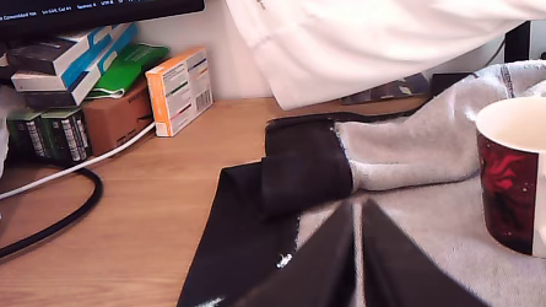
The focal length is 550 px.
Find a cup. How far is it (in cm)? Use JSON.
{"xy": [524, 206], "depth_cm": 35.3}
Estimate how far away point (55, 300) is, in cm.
38.8
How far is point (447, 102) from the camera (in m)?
0.520
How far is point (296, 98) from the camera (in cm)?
57.7
